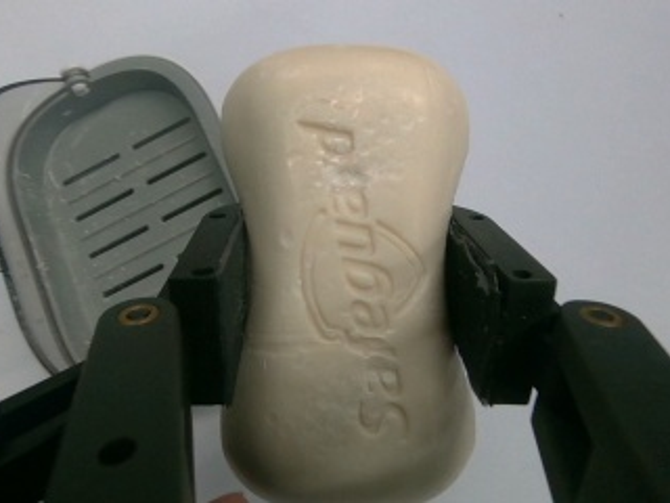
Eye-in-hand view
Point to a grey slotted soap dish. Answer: x=95, y=210
